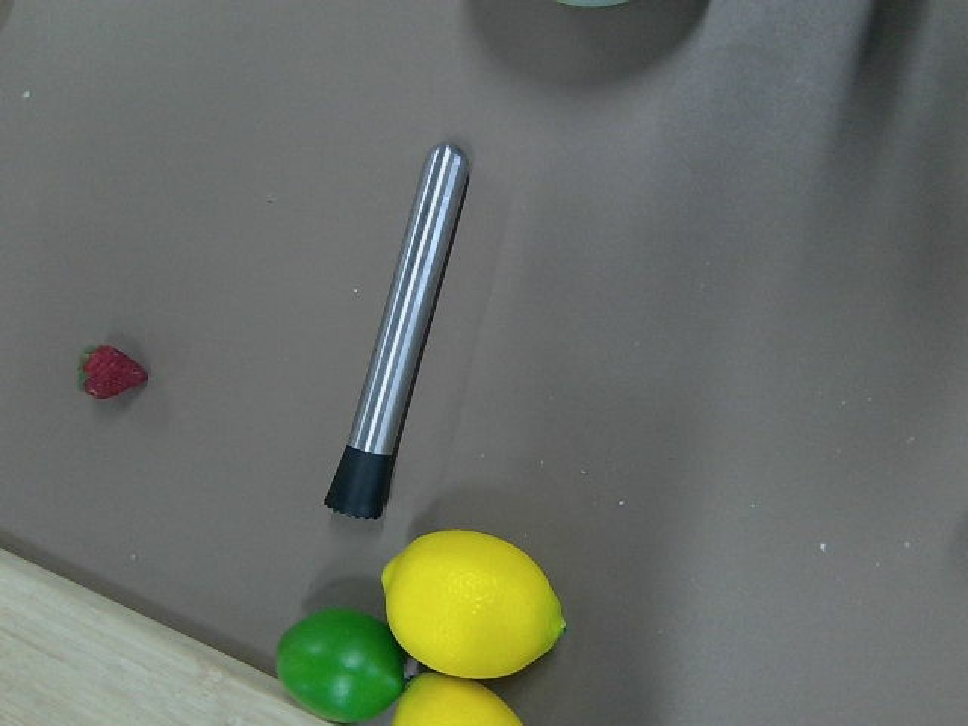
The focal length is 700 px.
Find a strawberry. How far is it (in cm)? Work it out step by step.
Location: (106, 371)
Opposite edges: (113, 347), (113, 395)
Size in pixels = 395 - 347 = 48 px
Physical size ≈ 2.9 cm
Depth = focal length · physical size / size in pixels = 700 · 2.9 / 48 = 42.3 cm
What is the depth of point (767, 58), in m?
0.357
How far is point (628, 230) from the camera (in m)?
0.370
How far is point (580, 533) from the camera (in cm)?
36.7
